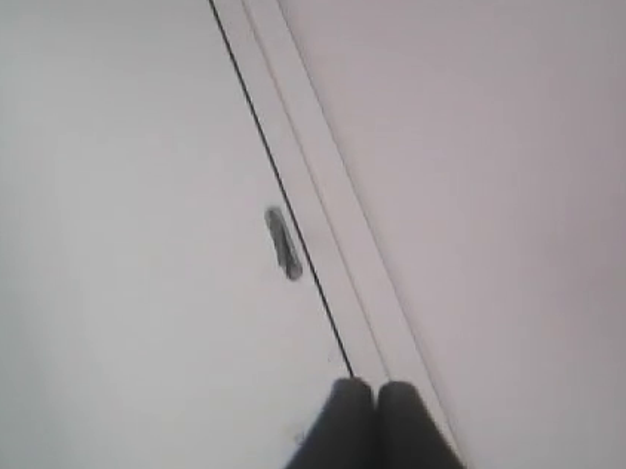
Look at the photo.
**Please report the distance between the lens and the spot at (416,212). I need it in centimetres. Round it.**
133 cm.

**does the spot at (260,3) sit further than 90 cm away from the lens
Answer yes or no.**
Yes.

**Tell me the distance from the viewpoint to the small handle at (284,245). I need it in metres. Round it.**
1.40 m.

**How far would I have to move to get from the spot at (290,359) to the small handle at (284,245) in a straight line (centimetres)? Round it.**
21 cm.

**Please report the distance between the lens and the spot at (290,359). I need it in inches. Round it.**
54 in.

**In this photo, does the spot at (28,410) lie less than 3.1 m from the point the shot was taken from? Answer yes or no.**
Yes.

